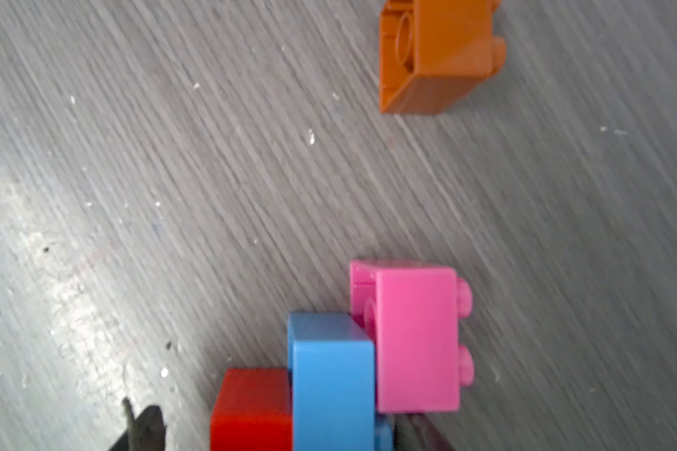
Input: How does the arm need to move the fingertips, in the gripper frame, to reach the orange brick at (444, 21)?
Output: 3.7 centimeters to the right, 8.6 centimeters up and 4.2 centimeters forward.
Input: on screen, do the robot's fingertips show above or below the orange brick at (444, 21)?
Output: Below.
